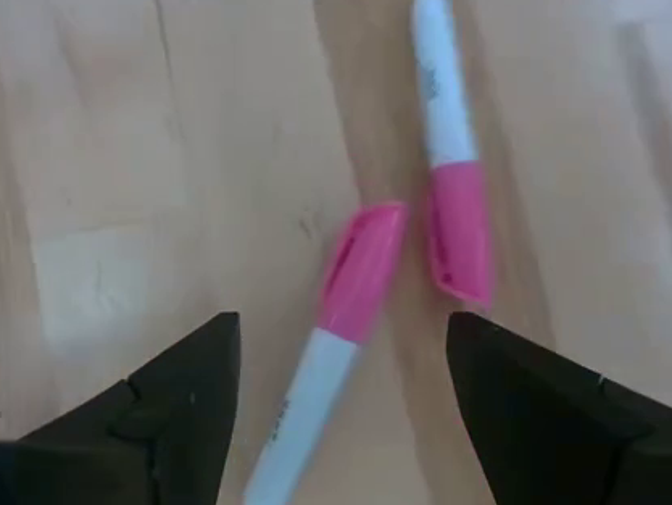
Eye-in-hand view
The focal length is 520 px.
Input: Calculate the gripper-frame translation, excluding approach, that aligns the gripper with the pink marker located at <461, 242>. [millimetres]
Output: 32 mm to the right; 10 mm up
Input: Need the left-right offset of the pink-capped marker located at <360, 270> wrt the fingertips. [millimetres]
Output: 5 mm to the right
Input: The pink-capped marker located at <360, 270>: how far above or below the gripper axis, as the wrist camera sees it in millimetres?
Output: 3 mm up
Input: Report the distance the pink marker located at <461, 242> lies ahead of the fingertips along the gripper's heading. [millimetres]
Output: around 34 mm
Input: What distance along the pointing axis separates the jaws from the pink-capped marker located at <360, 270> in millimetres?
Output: around 30 mm
